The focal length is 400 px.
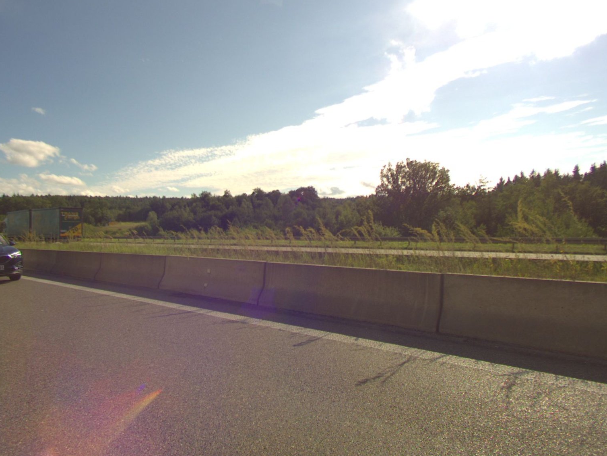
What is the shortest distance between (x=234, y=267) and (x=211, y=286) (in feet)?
2.60

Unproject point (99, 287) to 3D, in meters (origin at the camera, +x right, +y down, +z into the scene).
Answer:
(-5.44, 1.54, 10.31)

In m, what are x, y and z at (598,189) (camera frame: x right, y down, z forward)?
(37.85, -4.86, 55.15)

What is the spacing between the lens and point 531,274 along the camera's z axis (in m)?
5.89

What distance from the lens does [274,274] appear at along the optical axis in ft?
26.2

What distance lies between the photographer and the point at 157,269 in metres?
10.3

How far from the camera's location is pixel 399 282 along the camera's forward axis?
256 inches

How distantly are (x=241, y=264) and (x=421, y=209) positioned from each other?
62287 mm

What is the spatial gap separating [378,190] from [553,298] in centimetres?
6893

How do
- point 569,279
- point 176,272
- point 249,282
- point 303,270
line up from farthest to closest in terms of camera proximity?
point 176,272 > point 249,282 > point 303,270 > point 569,279

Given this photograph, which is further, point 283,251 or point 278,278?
point 283,251

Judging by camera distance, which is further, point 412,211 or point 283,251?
point 412,211

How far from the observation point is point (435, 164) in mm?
68133

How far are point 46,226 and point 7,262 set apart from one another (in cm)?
3629

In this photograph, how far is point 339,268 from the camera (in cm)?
712

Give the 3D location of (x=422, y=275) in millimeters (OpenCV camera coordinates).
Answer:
(1807, 707, 6322)

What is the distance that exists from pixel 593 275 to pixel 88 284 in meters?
11.4

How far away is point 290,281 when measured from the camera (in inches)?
305

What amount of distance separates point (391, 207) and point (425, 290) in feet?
203

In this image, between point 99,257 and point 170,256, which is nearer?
point 170,256

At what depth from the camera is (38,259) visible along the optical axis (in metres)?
15.3

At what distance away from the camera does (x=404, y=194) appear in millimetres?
65290

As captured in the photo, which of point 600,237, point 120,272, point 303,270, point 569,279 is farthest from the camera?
point 600,237
